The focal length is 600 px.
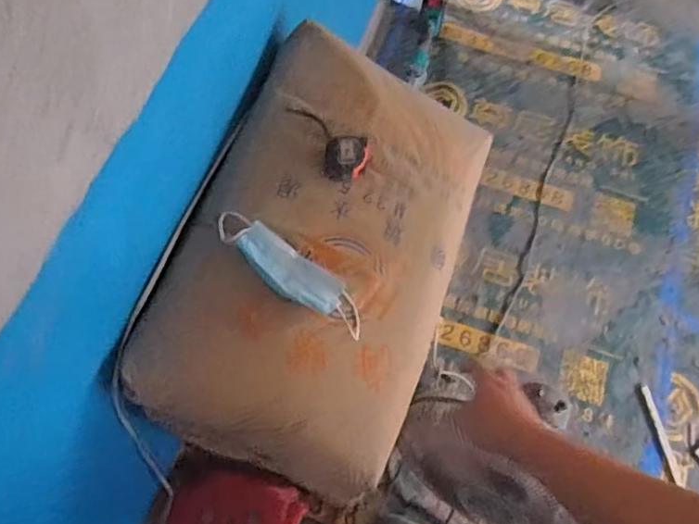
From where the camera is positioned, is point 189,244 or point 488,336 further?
point 488,336

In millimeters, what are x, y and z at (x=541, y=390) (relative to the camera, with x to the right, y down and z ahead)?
(358, 239, 1109)

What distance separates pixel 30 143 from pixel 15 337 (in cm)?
19.6

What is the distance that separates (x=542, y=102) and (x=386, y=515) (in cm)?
132.2

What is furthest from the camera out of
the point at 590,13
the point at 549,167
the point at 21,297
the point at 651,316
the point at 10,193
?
the point at 590,13

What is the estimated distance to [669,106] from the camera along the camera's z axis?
1772mm

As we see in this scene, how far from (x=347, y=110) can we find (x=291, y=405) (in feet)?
1.529

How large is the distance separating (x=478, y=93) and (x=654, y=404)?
101.8 centimetres

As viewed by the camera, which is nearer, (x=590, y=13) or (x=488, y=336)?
(x=488, y=336)

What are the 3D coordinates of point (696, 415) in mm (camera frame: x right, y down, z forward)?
(856, 378, 1468)

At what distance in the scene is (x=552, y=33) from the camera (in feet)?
6.332

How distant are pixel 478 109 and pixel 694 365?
941mm

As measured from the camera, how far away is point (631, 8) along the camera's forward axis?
6.589ft

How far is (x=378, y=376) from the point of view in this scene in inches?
33.61

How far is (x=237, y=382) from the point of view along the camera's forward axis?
2.615ft

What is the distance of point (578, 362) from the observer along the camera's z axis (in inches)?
59.81

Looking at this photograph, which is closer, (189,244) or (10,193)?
(10,193)

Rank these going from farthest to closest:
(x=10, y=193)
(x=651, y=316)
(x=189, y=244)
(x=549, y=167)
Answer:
(x=549, y=167), (x=651, y=316), (x=189, y=244), (x=10, y=193)

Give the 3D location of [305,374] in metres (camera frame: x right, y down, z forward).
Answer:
(-0.060, 0.153, 0.812)

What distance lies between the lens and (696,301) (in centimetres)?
158.9

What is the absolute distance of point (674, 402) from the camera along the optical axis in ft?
4.865

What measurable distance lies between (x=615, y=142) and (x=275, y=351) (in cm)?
131.9

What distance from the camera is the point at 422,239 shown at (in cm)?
91.9
